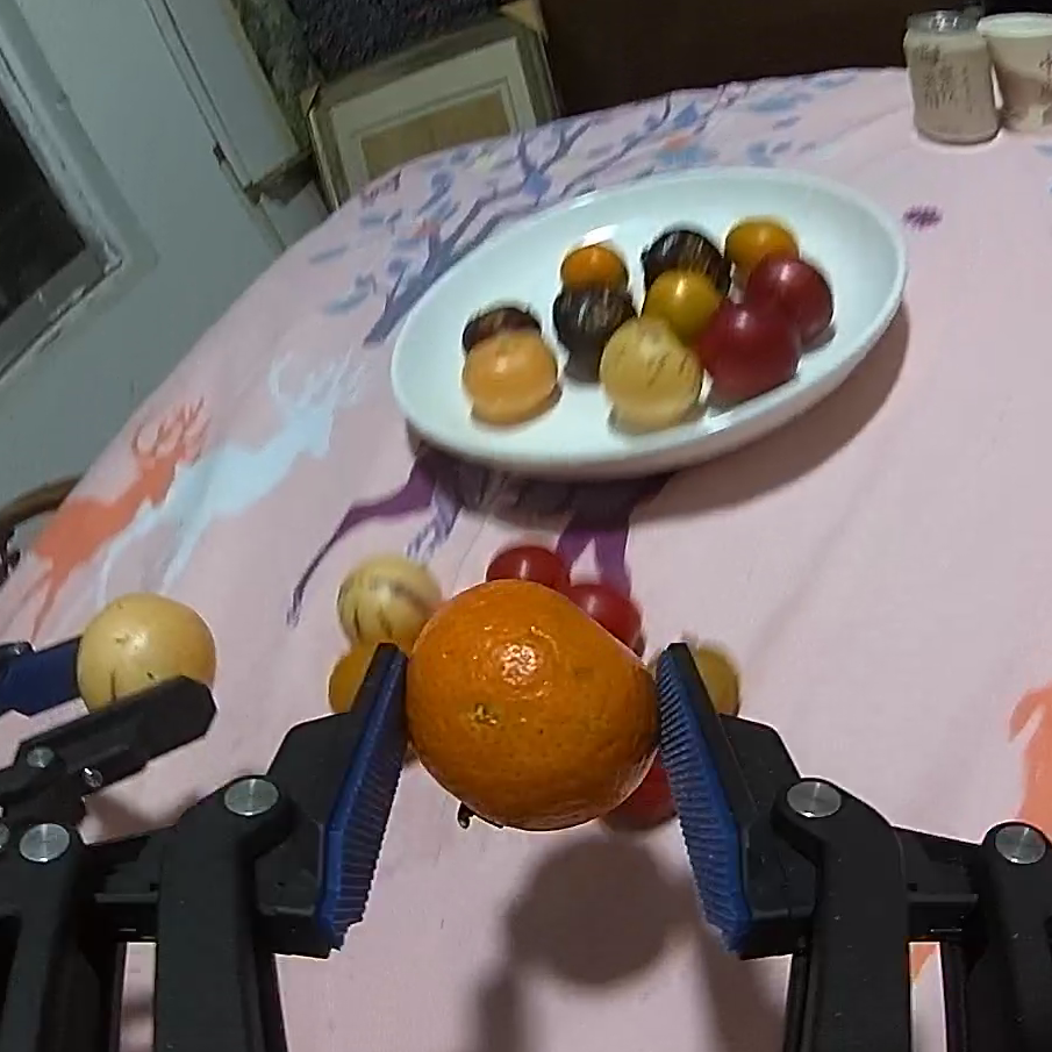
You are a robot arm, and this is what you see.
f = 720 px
Q: The paper cup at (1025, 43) should sit in the middle of the final image. Adding canvas is not allowed, only trimming: which side, right or left?
A: left
Q: In a depth map where nearer surfaces are rendered brighter, which of the paper cup or the big orange at (534, 720) would appear brighter?
A: the big orange
Q: In a mirrored, selfie-style preview of this shot, which way from the paper cup is the big orange at (534, 720): right or left?
A: right
Q: Cutting a taut straight cable from the camera to each object, which object, the big orange at (534, 720) or the paper cup, gets the longer cable?
A: the paper cup
Q: To centre the plate at (851, 237) in the photo, should the camera be panned right or left?
A: right
Q: After releasing the red fruit at (786, 285), which way in the camera image should the wrist move to get to the big orange at (534, 720), left or right?
A: left
